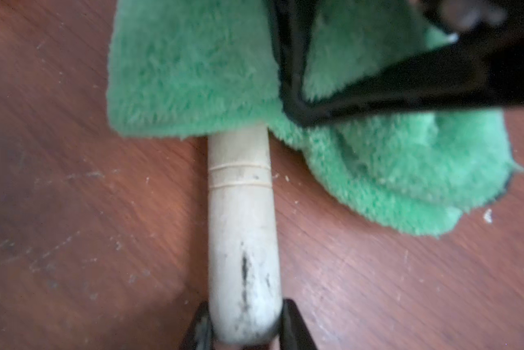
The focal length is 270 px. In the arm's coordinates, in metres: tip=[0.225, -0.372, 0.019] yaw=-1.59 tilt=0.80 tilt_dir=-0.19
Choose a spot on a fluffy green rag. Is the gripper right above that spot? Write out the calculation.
Fluffy green rag: at (194, 41)
Spot straight below the gripper: (248, 309)
Error right in the picture ≈ -0.022 m
Error up in the picture ≈ 0.073 m
Picture right, in the arm's axes = (cos(yaw), sin(yaw)) = (cos(-1.59), sin(-1.59)) = (-0.019, -1.000)
Picture up, in the arm's axes = (-sin(yaw), cos(yaw)) = (1.000, -0.019)
Move = error right × picture right + error up × picture up = -0.022 × (-0.019, -1.000) + 0.073 × (1.000, -0.019) = (0.073, 0.021) m
Goal = tip + move = (0.225, -0.372) + (0.073, 0.021) = (0.298, -0.351) m
Length of the move = √(0.073² + 0.021²) = 0.076 m
Lined up (within 0.02 m)? 0.076 ≥ 0.02, so no
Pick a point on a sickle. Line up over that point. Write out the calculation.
Sickle: at (241, 232)
Spot straight below the gripper: (248, 309)
Error right in the picture ≈ -0.004 m
Error up in the picture ≈ 0.024 m
Picture right, in the arm's axes = (cos(yaw), sin(yaw)) = (cos(-1.59), sin(-1.59)) = (-0.019, -1.000)
Picture up, in the arm's axes = (-sin(yaw), cos(yaw)) = (1.000, -0.019)
Move = error right × picture right + error up × picture up = -0.004 × (-0.019, -1.000) + 0.024 × (1.000, -0.019) = (0.024, 0.004) m
Goal = tip + move = (0.225, -0.372) + (0.024, 0.004) = (0.249, -0.368) m
Length of the move = √(0.024² + 0.004²) = 0.024 m
Lined up before moving (within 0.02 m)? 0.024 ≥ 0.02, so no
